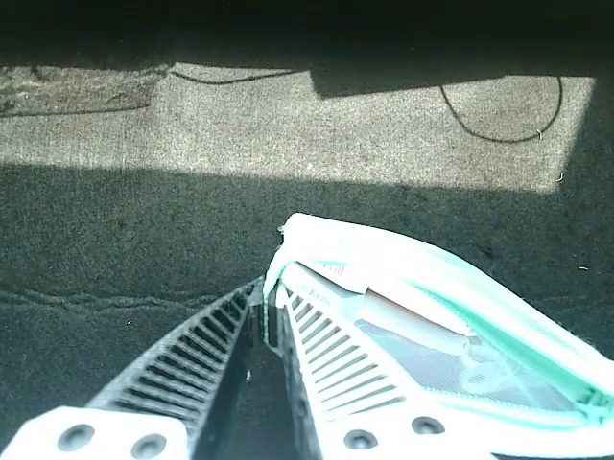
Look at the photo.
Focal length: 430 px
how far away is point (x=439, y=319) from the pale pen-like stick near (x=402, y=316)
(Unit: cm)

1.3cm

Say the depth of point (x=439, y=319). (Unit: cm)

15.7cm

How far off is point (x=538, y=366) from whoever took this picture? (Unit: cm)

15.5cm

